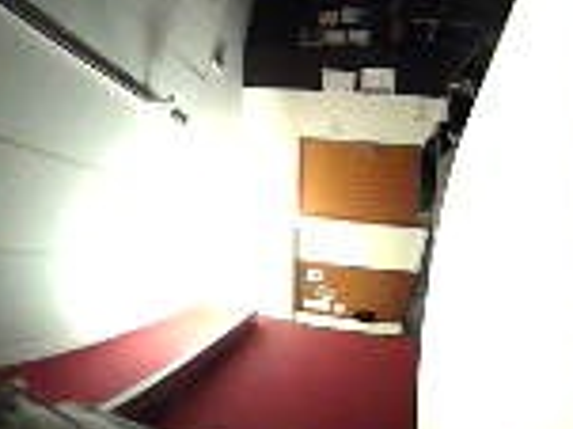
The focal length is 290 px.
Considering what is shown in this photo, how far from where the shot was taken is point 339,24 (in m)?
3.331

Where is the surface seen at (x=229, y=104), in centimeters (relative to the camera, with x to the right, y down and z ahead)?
(-77.5, -142.5, 367.4)

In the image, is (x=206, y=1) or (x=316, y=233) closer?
(x=206, y=1)

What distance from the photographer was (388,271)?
180.46 inches

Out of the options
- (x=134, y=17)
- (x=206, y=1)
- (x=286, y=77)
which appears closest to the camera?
(x=134, y=17)

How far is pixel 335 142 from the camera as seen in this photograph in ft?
13.442

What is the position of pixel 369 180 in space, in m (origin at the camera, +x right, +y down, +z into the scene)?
(1.202, -0.465, 4.146)

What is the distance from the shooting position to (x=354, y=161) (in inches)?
161.79

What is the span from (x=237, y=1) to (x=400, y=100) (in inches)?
103.93

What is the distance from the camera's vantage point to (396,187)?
4.066 m

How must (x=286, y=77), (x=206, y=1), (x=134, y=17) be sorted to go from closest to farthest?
(x=134, y=17), (x=206, y=1), (x=286, y=77)

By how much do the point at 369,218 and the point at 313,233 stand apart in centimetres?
93.2

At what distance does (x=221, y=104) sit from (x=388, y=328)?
4.471 meters

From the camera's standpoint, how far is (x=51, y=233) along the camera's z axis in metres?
1.689

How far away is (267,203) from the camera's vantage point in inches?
184.91

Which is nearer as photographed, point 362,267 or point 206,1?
point 206,1

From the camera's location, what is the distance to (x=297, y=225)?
186.21 inches

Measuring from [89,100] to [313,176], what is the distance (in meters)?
3.204

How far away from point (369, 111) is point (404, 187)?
1208 millimetres

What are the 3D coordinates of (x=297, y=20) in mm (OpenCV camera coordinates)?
(130, -2742, 3582)

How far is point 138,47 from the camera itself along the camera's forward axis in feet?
6.656

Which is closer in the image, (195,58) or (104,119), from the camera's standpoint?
(104,119)

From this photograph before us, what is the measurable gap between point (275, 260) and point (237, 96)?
2.707 metres
